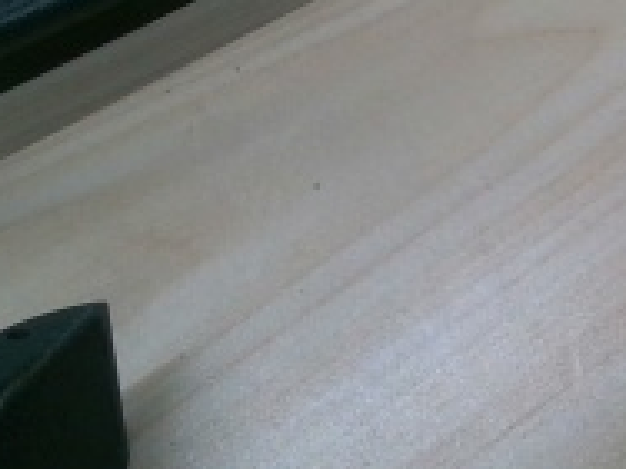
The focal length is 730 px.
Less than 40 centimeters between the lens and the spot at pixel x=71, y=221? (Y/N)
Y
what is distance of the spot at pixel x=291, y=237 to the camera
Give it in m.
about 0.152 meters
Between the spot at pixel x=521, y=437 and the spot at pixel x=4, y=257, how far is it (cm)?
about 10.9 centimeters
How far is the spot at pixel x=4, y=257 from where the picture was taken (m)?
about 0.156 meters
